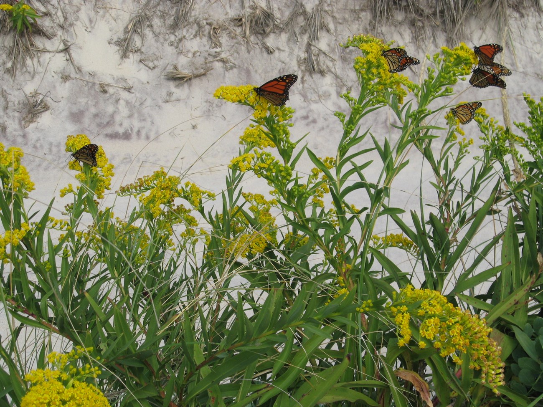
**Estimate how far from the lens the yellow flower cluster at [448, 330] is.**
89.1 cm

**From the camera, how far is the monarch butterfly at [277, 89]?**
101.6 cm

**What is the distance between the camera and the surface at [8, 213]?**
92.4 cm

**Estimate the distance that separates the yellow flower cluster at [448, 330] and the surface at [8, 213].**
58.9 cm

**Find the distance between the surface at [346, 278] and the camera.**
98.2 cm

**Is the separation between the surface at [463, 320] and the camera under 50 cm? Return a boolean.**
false

